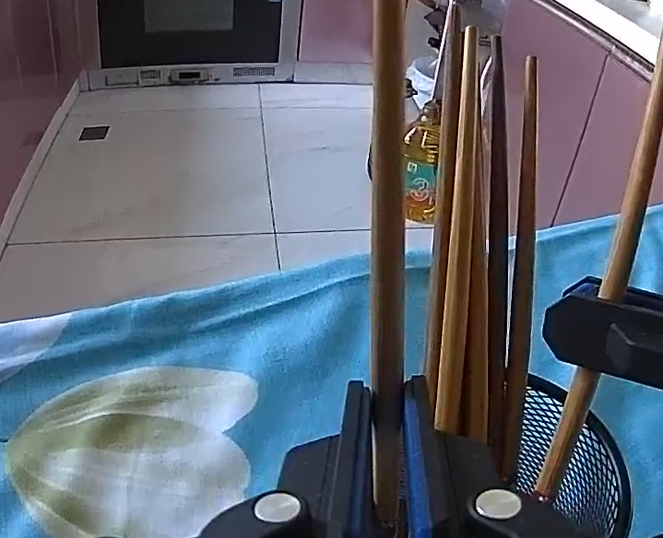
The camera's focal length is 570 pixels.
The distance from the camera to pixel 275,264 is 148 cm.
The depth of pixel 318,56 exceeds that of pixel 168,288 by 89 cm.
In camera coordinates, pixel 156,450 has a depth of 26 cm.
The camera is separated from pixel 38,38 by 159 cm.
